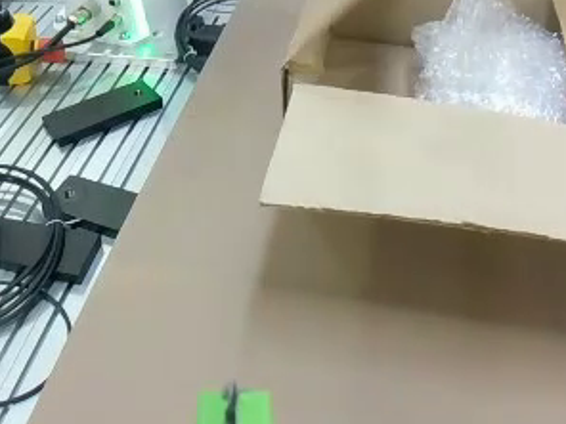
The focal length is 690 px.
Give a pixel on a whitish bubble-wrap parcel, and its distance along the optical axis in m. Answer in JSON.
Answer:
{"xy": [496, 44], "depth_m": 0.580}

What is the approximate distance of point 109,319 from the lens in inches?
17.51

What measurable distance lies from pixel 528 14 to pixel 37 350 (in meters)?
0.59

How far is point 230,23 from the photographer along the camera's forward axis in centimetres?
75.2

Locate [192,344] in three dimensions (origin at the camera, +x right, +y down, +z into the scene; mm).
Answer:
(-58, 86, 434)

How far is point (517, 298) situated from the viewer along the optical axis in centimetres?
47.0

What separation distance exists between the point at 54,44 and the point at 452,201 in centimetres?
70.9

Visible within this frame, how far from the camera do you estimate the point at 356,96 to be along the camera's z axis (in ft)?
1.53

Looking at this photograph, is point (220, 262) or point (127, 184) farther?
point (127, 184)

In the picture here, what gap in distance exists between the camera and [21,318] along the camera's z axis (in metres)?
0.62

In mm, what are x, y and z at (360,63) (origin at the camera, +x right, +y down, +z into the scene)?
(81, -151, 685)

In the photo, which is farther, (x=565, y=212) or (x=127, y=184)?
(x=127, y=184)

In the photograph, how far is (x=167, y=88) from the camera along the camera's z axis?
91.6cm

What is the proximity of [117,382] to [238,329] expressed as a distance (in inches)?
3.41

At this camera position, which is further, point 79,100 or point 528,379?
point 79,100

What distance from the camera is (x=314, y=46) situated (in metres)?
0.51

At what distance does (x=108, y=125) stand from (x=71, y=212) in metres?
0.18

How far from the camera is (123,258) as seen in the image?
488 millimetres
